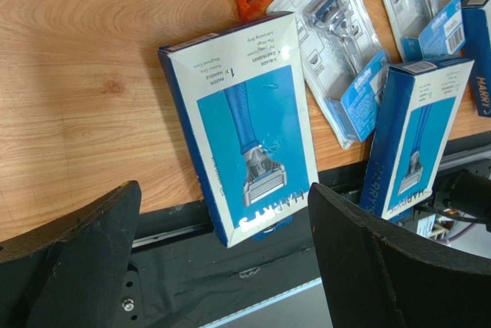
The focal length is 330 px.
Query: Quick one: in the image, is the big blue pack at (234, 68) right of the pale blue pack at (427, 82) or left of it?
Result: left
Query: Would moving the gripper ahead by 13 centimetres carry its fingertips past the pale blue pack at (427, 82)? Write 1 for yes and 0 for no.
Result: 0
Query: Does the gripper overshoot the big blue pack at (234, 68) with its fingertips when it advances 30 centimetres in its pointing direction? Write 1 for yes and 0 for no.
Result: 1
